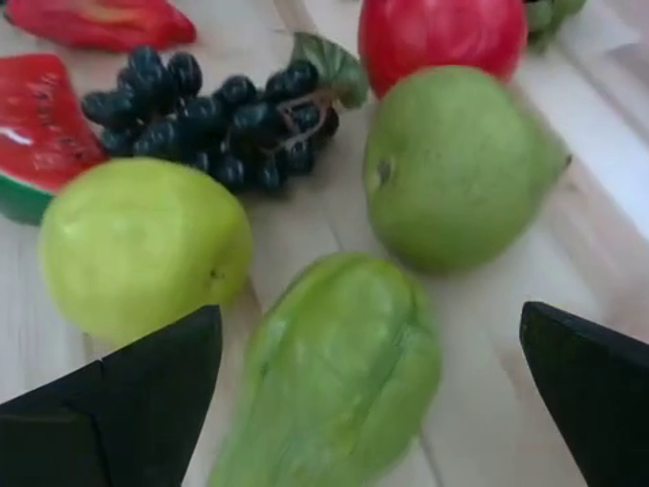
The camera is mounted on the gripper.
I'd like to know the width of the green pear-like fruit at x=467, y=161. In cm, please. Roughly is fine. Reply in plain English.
Around 7 cm, I'd say.
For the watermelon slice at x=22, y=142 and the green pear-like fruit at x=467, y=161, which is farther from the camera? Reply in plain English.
The watermelon slice, by depth.
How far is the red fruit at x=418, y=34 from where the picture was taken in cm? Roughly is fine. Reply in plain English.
The camera is 19 cm from the red fruit at x=418, y=34.
